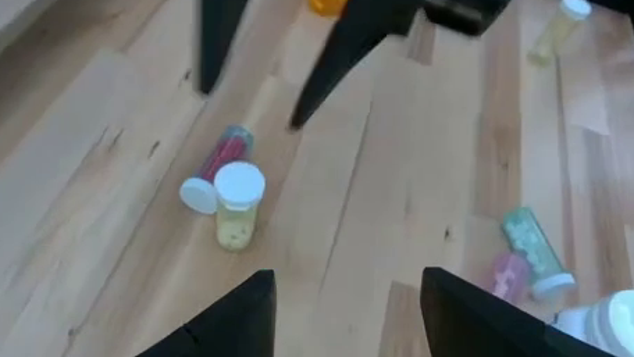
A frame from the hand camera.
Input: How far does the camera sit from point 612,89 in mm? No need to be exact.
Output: 465 millimetres
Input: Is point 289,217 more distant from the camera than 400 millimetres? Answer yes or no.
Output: No
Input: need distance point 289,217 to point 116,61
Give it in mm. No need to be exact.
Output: 189 millimetres
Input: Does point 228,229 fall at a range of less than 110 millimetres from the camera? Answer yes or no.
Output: No
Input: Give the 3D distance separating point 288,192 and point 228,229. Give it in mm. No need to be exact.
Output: 63 millimetres
